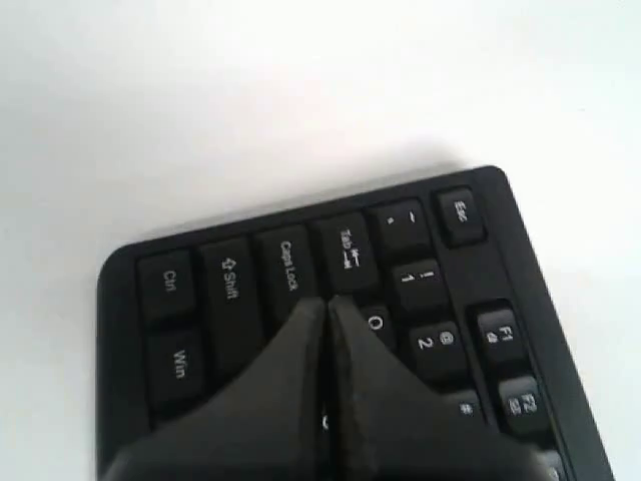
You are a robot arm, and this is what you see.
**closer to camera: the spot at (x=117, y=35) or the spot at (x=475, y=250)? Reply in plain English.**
The spot at (x=475, y=250) is closer to the camera.

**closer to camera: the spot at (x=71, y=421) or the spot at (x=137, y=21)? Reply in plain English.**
The spot at (x=71, y=421) is closer to the camera.

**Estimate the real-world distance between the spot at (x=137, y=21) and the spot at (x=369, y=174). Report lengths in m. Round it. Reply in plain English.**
Best guess: 0.11 metres.

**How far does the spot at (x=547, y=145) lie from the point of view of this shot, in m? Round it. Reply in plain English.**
About 0.18 metres from the camera.

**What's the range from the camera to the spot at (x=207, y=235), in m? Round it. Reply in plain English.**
The depth is 0.16 metres.

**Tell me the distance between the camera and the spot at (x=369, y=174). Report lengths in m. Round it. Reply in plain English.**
Its depth is about 0.18 metres.

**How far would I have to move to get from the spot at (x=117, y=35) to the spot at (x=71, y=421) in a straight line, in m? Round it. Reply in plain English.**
They're about 0.14 metres apart.

